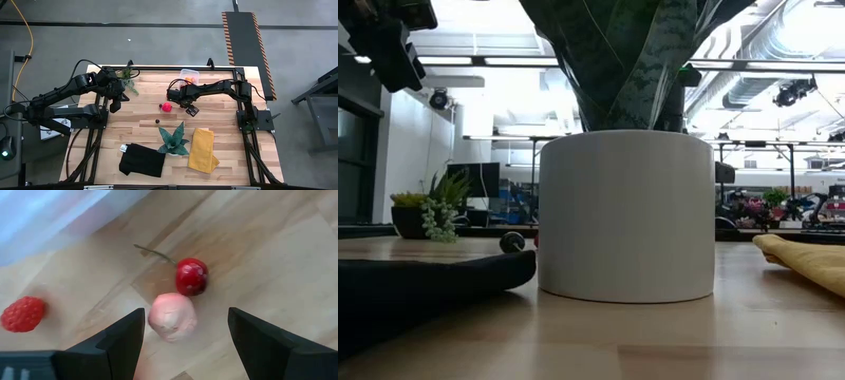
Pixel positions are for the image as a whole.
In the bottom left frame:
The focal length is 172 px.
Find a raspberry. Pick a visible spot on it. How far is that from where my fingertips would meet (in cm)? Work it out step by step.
Where the fingertips would meet: at (189, 314), depth ≈ 10.9 cm
Raspberry: at (23, 314), depth ≈ 12.0 cm
Forward = object depth − fingertip depth = 12.0 − 10.9 = 1.1 cm
Right of the fingertips ≈ -11.7 cm
Down from the fingertips ≈ 0.2 cm
Total distance = √(forward² + right² + down²) = √(1.1² + (-11.7)² + 0.2²) = 11.8 cm
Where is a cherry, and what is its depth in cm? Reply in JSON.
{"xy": [191, 277], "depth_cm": 9.8}
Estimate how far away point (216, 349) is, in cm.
13.2
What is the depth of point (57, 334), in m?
0.14
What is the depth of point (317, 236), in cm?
10.2
